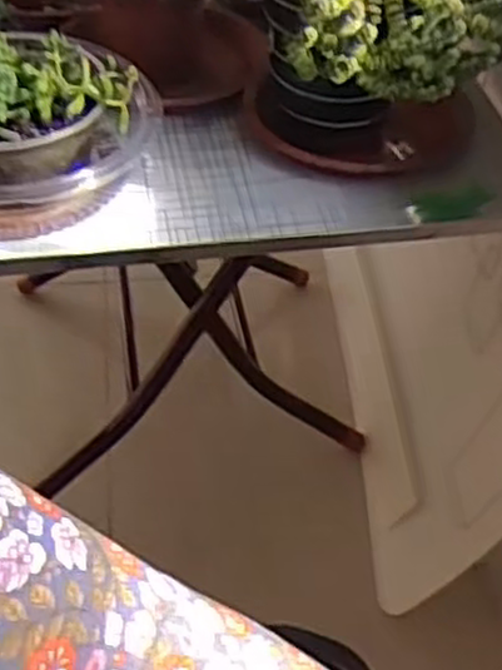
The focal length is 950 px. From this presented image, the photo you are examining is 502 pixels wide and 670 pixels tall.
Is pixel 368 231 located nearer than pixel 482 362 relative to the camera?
Yes

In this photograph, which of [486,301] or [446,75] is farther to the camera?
[486,301]

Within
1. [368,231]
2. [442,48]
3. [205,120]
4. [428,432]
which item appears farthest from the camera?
[428,432]

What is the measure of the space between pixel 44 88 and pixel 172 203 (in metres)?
0.141

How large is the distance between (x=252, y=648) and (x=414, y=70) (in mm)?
544

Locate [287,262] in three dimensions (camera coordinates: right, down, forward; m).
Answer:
(0.054, -0.108, 1.411)

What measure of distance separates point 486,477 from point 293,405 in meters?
0.269

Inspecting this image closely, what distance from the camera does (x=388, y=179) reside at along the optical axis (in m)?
0.840

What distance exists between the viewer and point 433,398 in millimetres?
1177

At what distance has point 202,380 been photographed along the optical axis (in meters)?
1.347

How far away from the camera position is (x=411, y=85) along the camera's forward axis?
74.6 cm

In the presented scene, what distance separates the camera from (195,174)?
851 millimetres

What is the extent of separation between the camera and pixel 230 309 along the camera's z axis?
1.096 metres

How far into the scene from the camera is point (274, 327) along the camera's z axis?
1.472 m

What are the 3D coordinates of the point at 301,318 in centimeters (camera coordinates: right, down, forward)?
(7.7, -2.5, 145.8)

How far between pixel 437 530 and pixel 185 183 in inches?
20.12

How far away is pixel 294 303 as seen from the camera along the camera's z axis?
1462 mm

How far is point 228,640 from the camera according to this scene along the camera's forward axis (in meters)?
0.294

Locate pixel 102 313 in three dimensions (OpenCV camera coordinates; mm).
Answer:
(-216, -31, 1385)

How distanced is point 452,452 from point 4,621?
909 millimetres

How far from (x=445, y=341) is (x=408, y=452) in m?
0.149

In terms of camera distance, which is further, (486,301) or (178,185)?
(486,301)

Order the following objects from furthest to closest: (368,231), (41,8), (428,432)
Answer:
1. (428,432)
2. (41,8)
3. (368,231)
